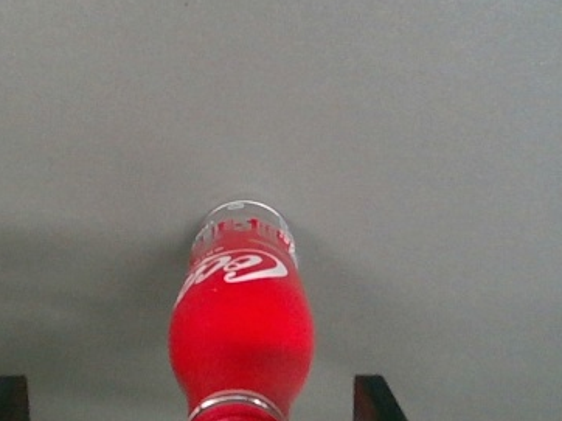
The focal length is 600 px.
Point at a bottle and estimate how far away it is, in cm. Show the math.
Pixel: (239, 325)
Edge pixels: (173, 368), (309, 368)
Span in the image = 309 − 173 = 136 px
Actual span ≈ 4.4 cm
Depth = focal length × actual span / span in the image = 600 × 4.4 / 136 = 19.4 cm
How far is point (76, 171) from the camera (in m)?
0.314
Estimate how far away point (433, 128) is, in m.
0.302
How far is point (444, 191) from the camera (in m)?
0.309
